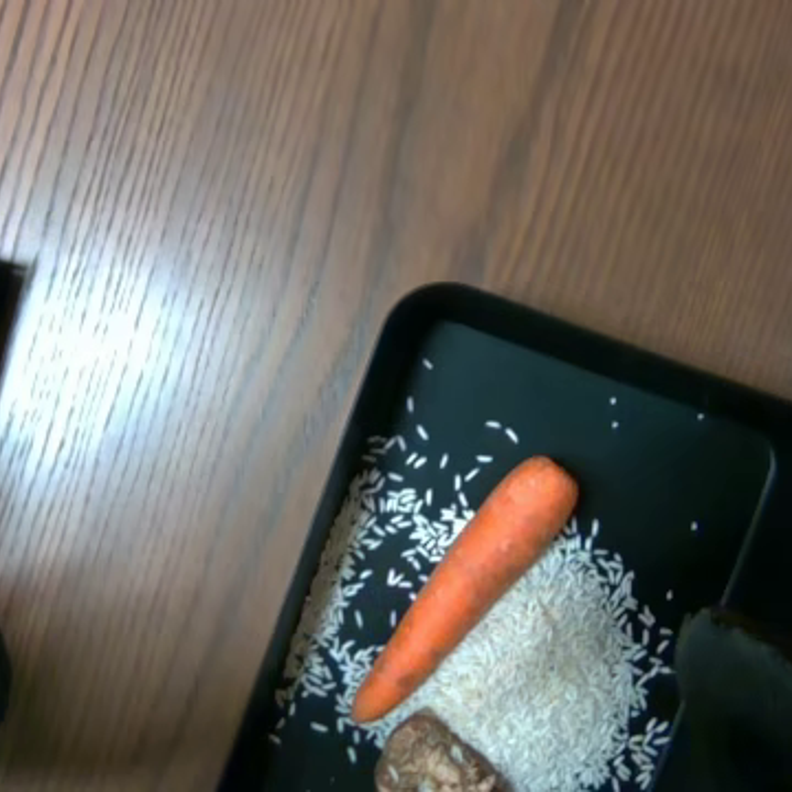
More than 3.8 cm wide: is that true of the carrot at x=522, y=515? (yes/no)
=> no
